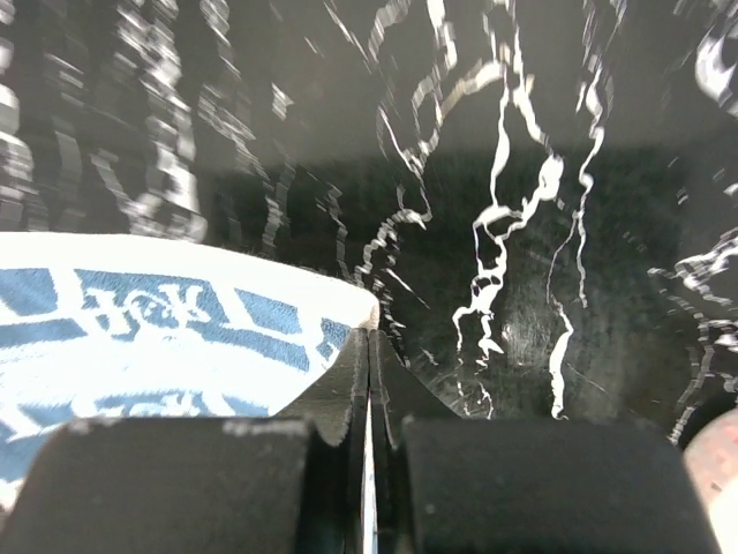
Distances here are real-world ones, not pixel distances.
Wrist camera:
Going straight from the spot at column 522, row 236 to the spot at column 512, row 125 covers 0.06 meters.
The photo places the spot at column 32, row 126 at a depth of 0.31 meters.
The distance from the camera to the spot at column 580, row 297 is 0.24 meters.
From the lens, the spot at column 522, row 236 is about 0.24 meters away.
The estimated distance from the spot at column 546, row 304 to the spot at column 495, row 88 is 0.12 meters.
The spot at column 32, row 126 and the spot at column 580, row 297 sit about 0.37 meters from each other.
